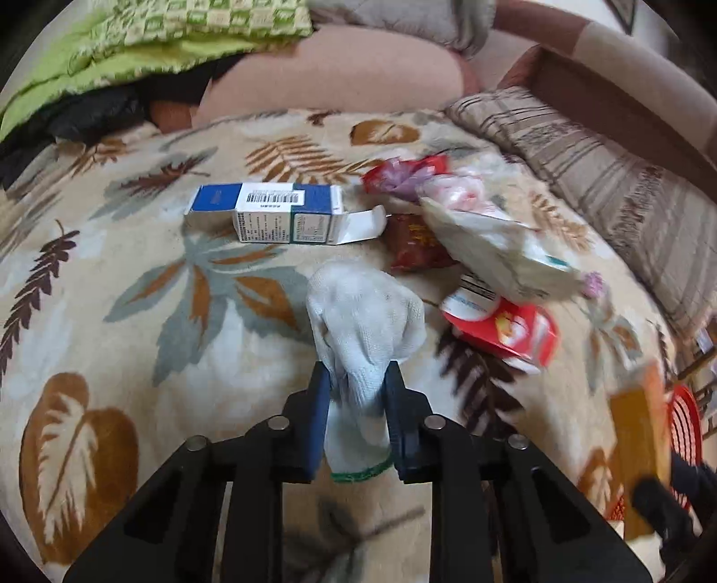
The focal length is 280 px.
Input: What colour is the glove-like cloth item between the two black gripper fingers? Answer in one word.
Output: White
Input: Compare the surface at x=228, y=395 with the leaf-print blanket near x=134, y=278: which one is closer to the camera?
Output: The surface at x=228, y=395
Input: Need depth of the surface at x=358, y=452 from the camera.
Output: 106 millimeters
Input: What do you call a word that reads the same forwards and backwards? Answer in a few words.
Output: A palindrome
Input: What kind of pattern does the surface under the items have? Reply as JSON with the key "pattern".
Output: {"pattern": "leaves"}
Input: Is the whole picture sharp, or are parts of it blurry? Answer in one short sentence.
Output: Parts of it are blurry, such as the orange-brown object near the lower right edge.
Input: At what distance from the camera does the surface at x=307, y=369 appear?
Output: 147 millimeters
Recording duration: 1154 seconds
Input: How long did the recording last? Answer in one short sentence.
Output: The recording lasted 1154 seconds.
